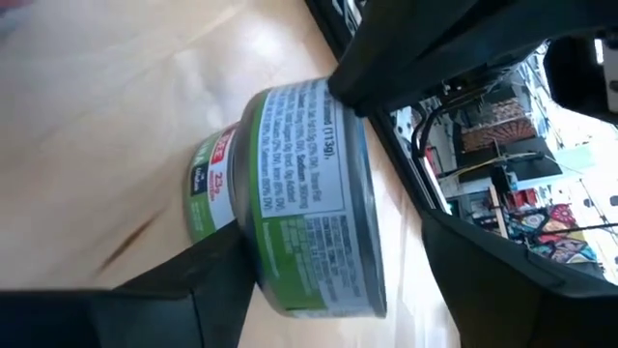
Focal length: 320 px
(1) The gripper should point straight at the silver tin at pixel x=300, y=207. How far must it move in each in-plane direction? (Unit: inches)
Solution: left 0.5 inches; up 0.7 inches
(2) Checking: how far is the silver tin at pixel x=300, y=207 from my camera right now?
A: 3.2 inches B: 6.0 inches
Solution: A
